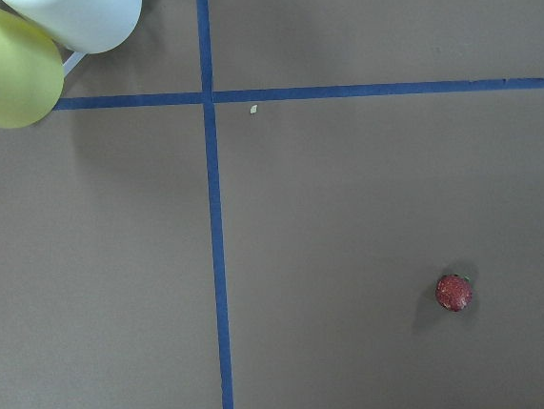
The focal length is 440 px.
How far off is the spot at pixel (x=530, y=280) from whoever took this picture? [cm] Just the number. 40.2
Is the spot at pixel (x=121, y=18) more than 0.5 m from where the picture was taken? No.
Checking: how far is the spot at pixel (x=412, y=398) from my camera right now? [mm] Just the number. 405
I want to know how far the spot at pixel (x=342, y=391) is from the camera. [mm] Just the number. 403
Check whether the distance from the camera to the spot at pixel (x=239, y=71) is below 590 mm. Yes.
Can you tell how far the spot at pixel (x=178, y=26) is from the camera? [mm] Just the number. 380
